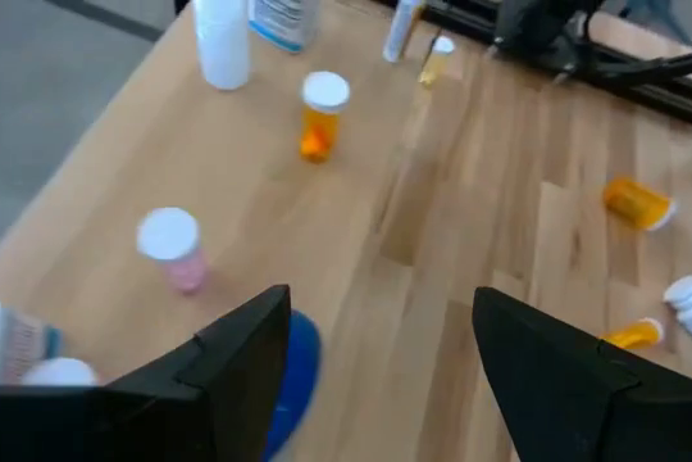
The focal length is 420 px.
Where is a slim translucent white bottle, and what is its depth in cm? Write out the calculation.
Position in the image: (219, 25)
Endpoints: (197, 45), (248, 42)
Apparent size = sqrt((248 - 197)^2 + (45 - 42)^2) = 51 px
Real size ≈ 3.4 cm
Distance = focal length * real size / apparent size = 420 * 3.4 / 51 = 28.0 cm
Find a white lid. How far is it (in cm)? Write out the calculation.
Position in the image: (168, 229)
Endpoints: (137, 234), (197, 234)
Apparent size = 197 - 137 = 60 px
Real size ≈ 2.7 cm
Distance = focal length * real size / apparent size = 420 * 2.7 / 60 = 18.9 cm
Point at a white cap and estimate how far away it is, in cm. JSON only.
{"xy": [684, 294], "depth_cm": 45.5}
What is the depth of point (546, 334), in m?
0.08
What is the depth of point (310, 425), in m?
0.36
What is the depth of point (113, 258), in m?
0.24
